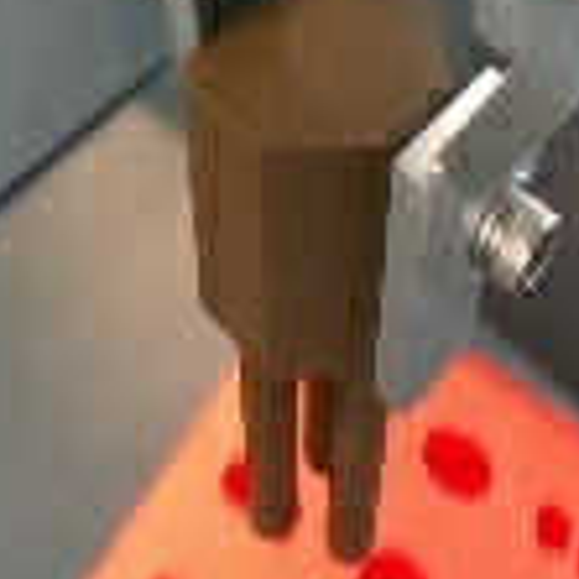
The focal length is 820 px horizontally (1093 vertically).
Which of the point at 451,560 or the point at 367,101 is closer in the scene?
the point at 367,101

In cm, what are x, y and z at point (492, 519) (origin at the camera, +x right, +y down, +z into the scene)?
(10.1, 8.6, 39.9)

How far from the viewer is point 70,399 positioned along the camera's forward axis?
0.492 metres

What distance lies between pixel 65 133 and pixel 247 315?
489 millimetres

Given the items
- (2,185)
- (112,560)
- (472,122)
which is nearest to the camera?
(472,122)

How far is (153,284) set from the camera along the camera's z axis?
1.764 ft

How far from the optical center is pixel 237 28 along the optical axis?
136 millimetres

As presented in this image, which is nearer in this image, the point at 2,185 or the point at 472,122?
the point at 472,122

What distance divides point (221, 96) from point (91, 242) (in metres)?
0.444

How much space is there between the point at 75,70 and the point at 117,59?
3.3 cm

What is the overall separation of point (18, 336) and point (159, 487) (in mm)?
162

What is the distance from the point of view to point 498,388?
0.438 meters

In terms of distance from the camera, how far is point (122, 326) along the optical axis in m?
0.520

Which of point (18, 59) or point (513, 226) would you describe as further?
point (18, 59)

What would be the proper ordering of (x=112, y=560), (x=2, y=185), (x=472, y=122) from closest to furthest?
(x=472, y=122), (x=112, y=560), (x=2, y=185)

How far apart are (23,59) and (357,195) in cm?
50.9

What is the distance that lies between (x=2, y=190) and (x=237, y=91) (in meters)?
0.486

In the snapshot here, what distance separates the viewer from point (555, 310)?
474 millimetres

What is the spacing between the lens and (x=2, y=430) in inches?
18.88

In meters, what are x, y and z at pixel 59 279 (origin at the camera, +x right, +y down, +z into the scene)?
(-0.151, -0.004, 0.538)

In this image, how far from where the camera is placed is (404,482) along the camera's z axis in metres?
0.408

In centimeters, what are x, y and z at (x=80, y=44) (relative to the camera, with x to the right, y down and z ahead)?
(-15.1, -13.1, 60.7)

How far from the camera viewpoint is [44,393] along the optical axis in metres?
0.493
